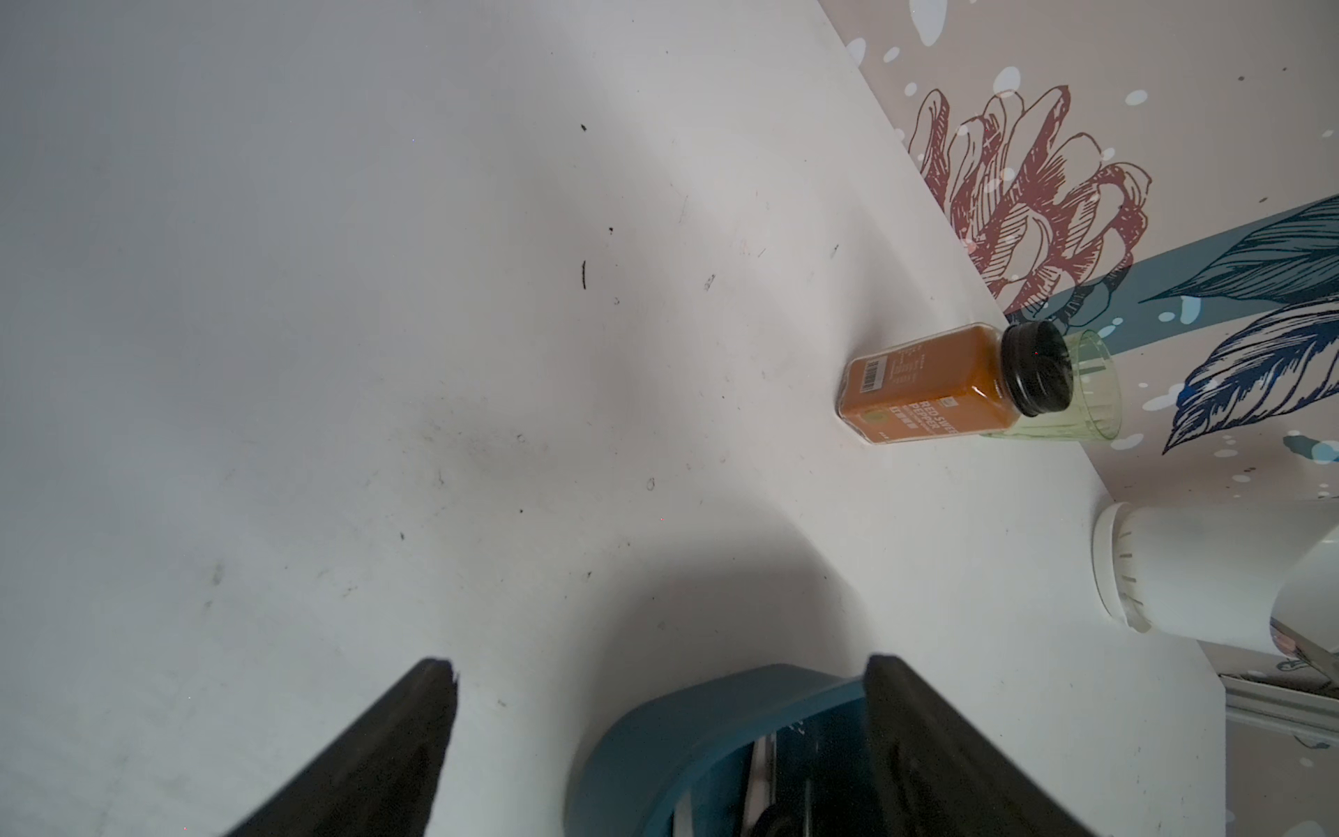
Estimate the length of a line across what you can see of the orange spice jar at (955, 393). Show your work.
Physical size ~ 5.3 cm
Edge pixels: (949, 331), (959, 434)
Apparent size = sqrt((959 - 949)**2 + (434 - 331)**2) = 103 px
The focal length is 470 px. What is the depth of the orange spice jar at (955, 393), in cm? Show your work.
Depth = focal length * physical size / apparent size = 470 * 5.3 / 103 = 24.2 cm
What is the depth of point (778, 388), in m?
0.277
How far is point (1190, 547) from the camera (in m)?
0.412
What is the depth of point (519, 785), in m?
0.176
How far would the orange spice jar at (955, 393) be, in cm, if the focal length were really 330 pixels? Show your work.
Depth = focal length * physical size / apparent size = 330 * 5.3 / 103 = 17.0 cm
